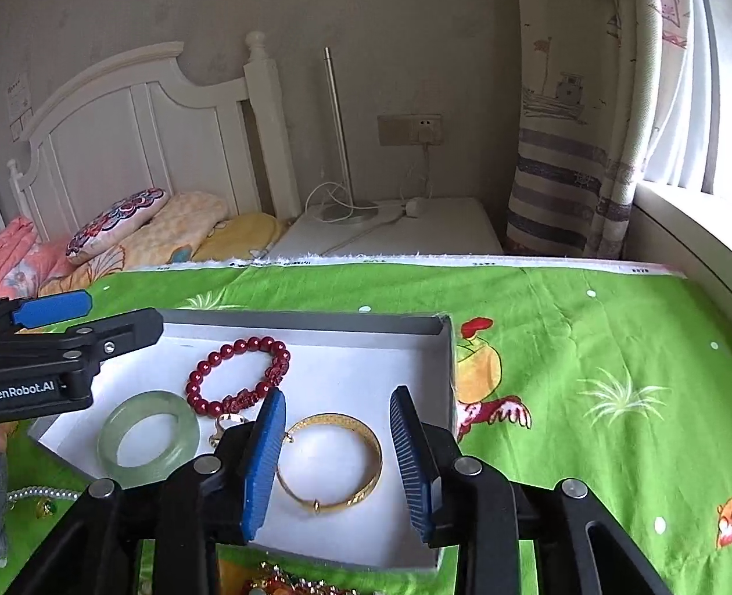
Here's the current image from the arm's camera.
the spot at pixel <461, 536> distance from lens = 6.2 cm
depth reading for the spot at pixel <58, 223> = 118.0 cm
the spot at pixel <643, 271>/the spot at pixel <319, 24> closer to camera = the spot at pixel <643, 271>
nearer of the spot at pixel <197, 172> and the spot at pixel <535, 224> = the spot at pixel <535, 224>
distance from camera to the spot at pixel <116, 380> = 25.4 cm
